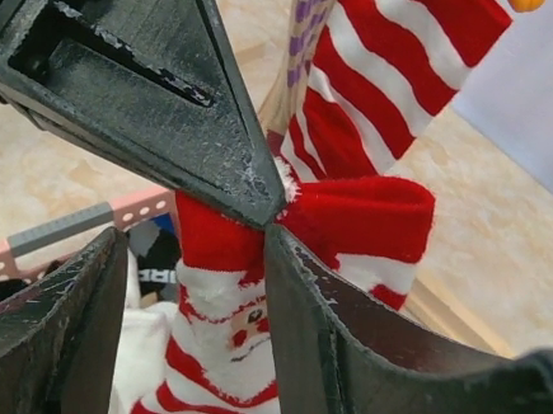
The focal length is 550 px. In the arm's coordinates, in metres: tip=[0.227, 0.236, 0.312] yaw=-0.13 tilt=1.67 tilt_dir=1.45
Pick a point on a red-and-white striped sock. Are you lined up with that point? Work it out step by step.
Red-and-white striped sock: at (417, 24)
Where the gripper would land if lowered straight down: (195, 236)
Gap right in the image: about 0.087 m
Gap up in the image: about 0.103 m
Image right, in the arm's axes = (cos(yaw), sin(yaw)) = (cos(-0.13), sin(-0.13)) = (0.992, -0.130)
Image up, in the arm's axes = (-sin(yaw), cos(yaw)) = (0.130, 0.992)
Move = gap right * image right + gap up * image up = 0.087 * (0.992, -0.130) + 0.103 * (0.130, 0.992) = (0.100, 0.091) m
Goal = tip + move = (0.227, 0.236) + (0.100, 0.091) = (0.327, 0.327) m
Length of the move = sqrt(0.100^2 + 0.091^2) = 0.135 m
Lined up (within 0.02 m)? 0.135 >= 0.02, so no
